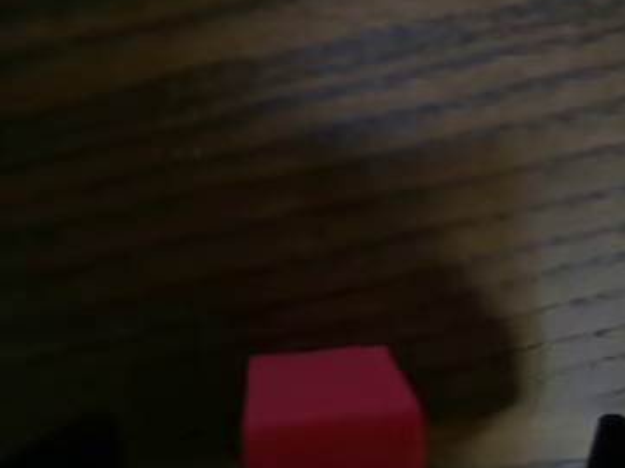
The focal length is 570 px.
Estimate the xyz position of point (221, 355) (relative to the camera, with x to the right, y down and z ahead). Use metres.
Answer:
(-0.016, 0.022, 0.105)

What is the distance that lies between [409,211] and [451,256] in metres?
0.01

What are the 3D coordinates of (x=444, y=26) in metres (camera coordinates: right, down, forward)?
(0.024, -0.038, 0.102)

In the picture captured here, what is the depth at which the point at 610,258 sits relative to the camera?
0.360 feet

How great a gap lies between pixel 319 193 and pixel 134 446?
58 mm

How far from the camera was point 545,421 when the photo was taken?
11.3 cm

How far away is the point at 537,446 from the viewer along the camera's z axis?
113 mm

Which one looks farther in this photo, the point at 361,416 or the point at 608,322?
the point at 608,322

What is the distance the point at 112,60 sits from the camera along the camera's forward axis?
3.86 inches

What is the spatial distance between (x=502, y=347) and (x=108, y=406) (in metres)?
0.07

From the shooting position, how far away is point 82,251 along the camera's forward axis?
0.10m

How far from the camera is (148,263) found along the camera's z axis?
0.10m

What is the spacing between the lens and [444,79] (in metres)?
0.10

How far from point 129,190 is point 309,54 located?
0.04 meters

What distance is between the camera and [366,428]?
76 mm

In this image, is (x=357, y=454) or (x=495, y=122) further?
(x=495, y=122)

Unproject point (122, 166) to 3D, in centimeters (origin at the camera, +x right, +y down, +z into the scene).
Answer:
(-3.3, -1.2, 10.0)

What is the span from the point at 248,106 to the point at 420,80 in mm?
32

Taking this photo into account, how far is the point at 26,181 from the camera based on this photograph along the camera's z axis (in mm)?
99
